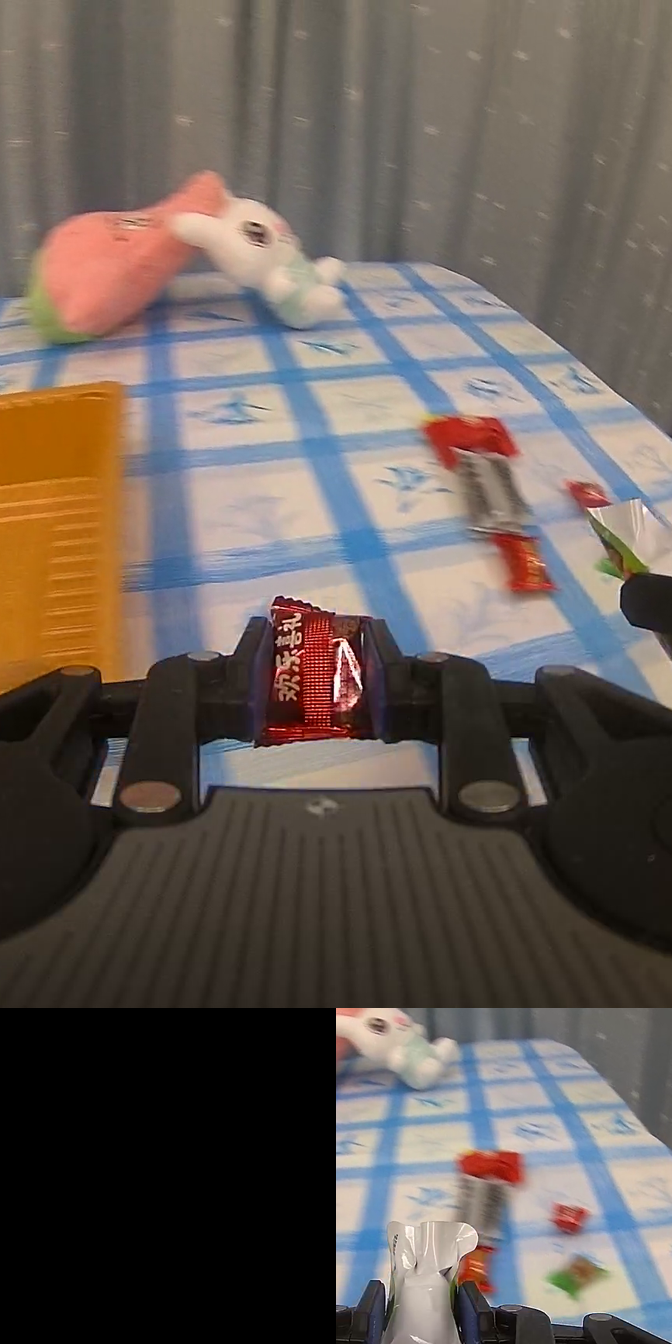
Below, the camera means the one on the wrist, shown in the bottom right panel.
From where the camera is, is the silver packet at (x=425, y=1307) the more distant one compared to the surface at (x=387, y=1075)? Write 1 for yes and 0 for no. 0
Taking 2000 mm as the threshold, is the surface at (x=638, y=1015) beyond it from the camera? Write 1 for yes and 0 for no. 0
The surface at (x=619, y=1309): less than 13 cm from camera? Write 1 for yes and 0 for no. 0
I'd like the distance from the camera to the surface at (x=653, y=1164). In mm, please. About 444 mm.
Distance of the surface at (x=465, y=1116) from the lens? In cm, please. Its depth is about 53.3 cm.
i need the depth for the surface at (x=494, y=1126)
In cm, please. Around 50.8 cm.
